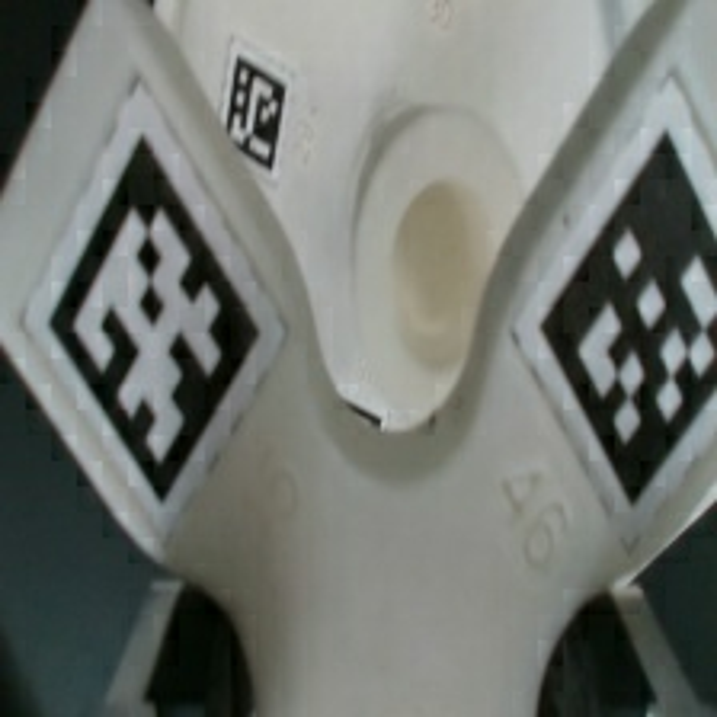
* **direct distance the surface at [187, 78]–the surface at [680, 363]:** 6.5 centimetres
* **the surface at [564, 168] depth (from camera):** 6.5 centimetres
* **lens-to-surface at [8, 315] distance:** 6.3 centimetres
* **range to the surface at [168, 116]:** 6.0 centimetres
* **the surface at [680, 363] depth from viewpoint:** 6.5 centimetres
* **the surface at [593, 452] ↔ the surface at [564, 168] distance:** 2.1 centimetres
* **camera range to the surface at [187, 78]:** 6.2 centimetres
